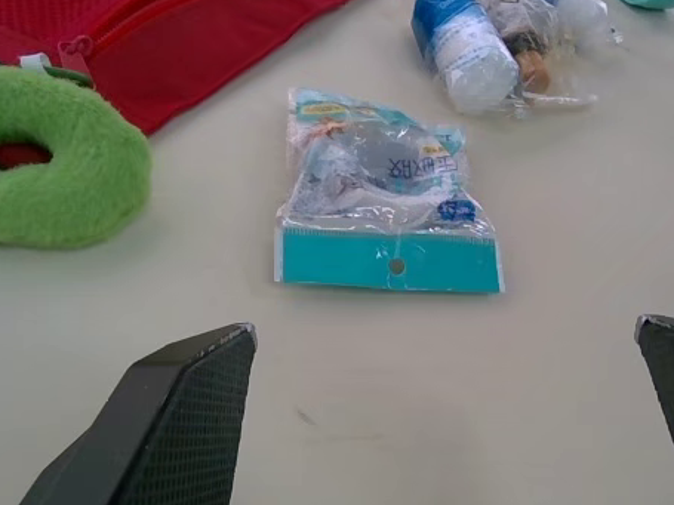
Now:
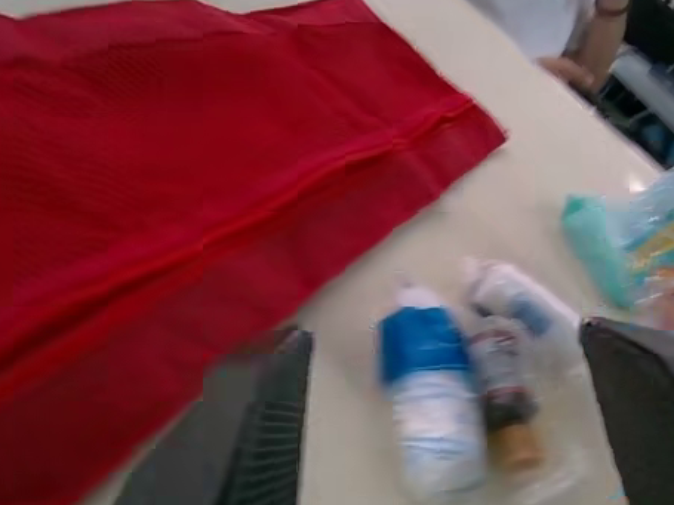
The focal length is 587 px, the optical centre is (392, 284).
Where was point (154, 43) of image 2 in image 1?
out of view
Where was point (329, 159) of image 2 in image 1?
out of view
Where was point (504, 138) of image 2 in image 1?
out of view
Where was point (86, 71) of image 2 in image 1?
out of view
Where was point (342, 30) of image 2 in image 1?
out of view
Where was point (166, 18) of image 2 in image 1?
out of view
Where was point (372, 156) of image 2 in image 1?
out of view
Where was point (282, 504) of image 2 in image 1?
on the gripper
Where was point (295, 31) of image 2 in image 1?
out of view
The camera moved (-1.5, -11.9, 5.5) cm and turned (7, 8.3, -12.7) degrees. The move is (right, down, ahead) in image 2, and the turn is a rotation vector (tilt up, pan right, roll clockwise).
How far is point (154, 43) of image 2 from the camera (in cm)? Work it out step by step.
Match in image 1: out of view, so can't triangulate
Depth ~ 30.6 cm
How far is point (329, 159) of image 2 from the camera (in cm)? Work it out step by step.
Match in image 1: out of view, so can't triangulate
Depth ~ 31.1 cm
